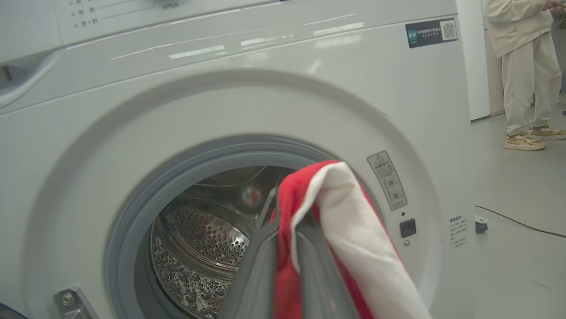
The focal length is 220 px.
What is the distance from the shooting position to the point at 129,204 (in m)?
0.20

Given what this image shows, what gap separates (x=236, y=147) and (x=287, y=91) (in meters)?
0.07

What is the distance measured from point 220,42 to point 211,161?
106 mm

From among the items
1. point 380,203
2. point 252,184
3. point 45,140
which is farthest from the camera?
point 252,184

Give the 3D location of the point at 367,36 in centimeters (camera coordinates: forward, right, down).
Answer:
(20.3, 8.0, -11.1)

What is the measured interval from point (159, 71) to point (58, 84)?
0.08 metres

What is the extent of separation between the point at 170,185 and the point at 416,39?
11.08 inches

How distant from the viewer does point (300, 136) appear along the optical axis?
0.701ft

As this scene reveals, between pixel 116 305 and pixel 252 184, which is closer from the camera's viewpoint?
pixel 116 305

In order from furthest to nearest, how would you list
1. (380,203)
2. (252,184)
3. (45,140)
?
(252,184) > (380,203) > (45,140)

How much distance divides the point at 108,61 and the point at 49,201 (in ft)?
0.43

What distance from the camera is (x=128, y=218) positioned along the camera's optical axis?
200mm

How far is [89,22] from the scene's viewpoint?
6.49 inches

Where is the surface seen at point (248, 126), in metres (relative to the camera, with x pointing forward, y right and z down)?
(0.202, -0.032, -0.025)

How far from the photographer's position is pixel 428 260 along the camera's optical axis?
264mm

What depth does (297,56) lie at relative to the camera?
0.639 ft

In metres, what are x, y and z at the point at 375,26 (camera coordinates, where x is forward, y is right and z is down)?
(0.203, 0.088, -0.121)

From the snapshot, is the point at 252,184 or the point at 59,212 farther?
the point at 252,184

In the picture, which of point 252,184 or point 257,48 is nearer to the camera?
point 257,48

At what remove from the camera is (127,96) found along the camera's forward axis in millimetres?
174

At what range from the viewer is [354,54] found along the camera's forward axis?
0.668 ft

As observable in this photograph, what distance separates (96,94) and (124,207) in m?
0.10

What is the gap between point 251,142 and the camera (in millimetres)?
207
